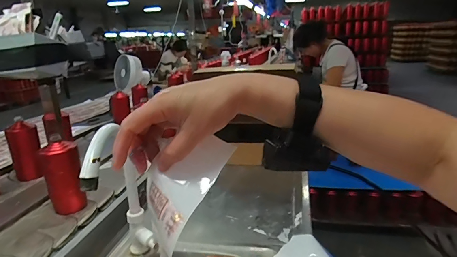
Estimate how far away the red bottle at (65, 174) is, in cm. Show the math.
Endpoints: (53, 134), (72, 213)
Physical size ≈ 20.0 cm
Size in the image = √((72 − 53)² + (213 − 134)²) = 81 px
Focal length ≈ 310 px
Distance from the camera = focal length × physical size ÷ size in the image = 310 × 20.0 ÷ 81 = 76.5 cm
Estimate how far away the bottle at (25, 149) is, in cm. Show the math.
Endpoints: (17, 116), (32, 180)
Physical size ≈ 20.0 cm
Size in the image = √((32 − 17)² + (180 − 116)²) = 66 px
Distance from the camera = focal length × physical size ÷ size in the image = 310 × 20.0 ÷ 66 = 93.9 cm
